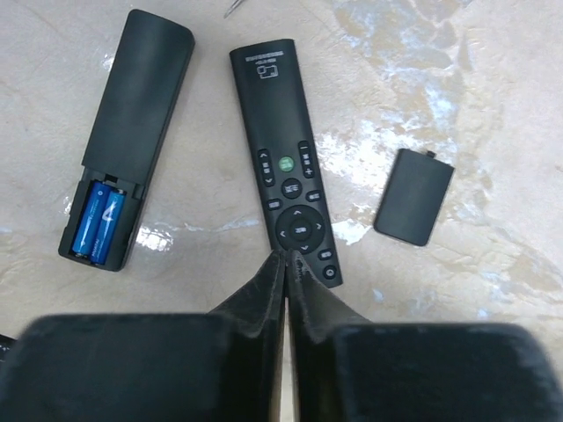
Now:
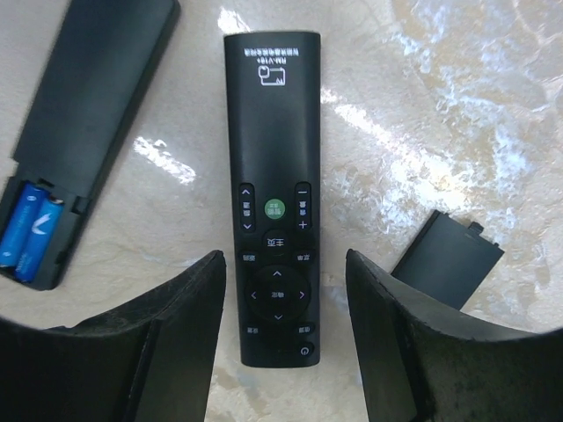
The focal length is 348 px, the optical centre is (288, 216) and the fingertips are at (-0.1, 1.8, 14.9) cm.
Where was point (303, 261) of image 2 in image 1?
[314, 199]
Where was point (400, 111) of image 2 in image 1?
[358, 84]
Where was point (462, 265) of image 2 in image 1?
[428, 184]
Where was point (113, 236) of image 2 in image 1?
[164, 216]
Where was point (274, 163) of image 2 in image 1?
[279, 131]
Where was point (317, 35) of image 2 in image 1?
[292, 41]
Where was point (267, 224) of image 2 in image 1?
[283, 176]
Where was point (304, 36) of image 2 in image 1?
[285, 42]
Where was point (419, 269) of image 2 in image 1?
[398, 194]
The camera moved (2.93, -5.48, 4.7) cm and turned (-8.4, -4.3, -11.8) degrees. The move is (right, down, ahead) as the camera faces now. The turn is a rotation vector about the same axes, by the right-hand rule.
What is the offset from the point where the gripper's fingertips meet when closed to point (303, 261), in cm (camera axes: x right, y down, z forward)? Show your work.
Match in image 1: (314, 199)
Lens distortion: small
Corrected for the turn = (314, 199) rotated by (8.4, 4.3, 11.8) degrees = (349, 156)
Disparity in y = 156 - 261 = -105 px
Pixels from centre = 156 - 216 = -60 px
Depth = (focal length * move down - pixels from centre * move ahead) / disparity = (348 * (-5.48) - (-60) * 4.7) / (-105) = (-1907.04 - (-282)) / (-105) = -1625.04 / (-105) = 15.5 cm
Right of the camera = (x - centre x) * depth / focal length = (303 - 288) * 15.5 / 348 = 0.7 cm
Down from the camera = (y - centre y) * depth / focal length = (261 - 216) * 15.5 / 348 = 2.0 cm
From the fingertips = (right, down, depth) - fingertips = (0.7, 2.0, 15.5) - (-0.1, 1.8, 14.9) = (0.8, 0.2, 0.6) cm
Would closing now pinch that exact spot? yes
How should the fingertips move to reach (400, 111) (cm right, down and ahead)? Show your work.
Match in image 1: (358, 84)
Lens distortion: small
Corrected for the turn = (358, 84) rotated by (8.4, 4.3, 11.8) degrees = (425, 40)
Disparity in y = 40 - 111 = -71 px
Pixels from centre = 40 - 216 = -176 px
Depth = (focal length * move down - pixels from centre * move ahead) / disparity = (348 * (-5.48) - (-176) * 4.7) / (-71) = (-1907.04 - (-827.2)) / (-71) = -1079.84 / (-71) = 15.2 cm
Right of the camera = (x - centre x) * depth / focal length = (400 - 288) * 15.2 / 348 = 4.9 cm
Down from the camera = (y - centre y) * depth / focal length = (111 - 216) * 15.2 / 348 = -4.6 cm
From the fingertips = (right, down, depth) - fingertips = (4.9, -4.6, 15.2) - (-0.1, 1.8, 14.9) = (5.0, -6.4, 0.3) cm
Would closing now pinch that exact spot? no
